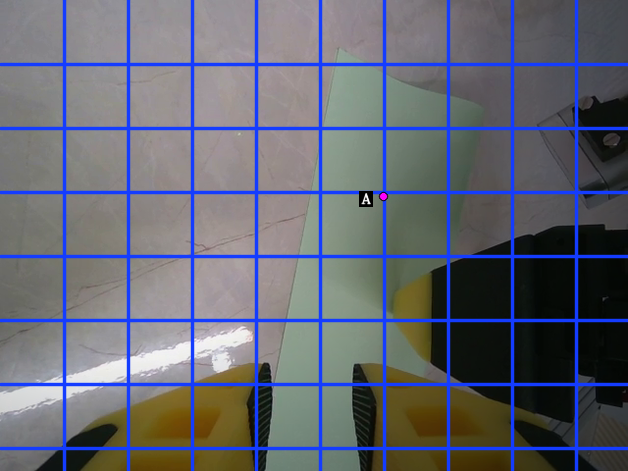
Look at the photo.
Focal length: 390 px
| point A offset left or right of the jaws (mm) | right: 34 |
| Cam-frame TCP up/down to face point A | up |
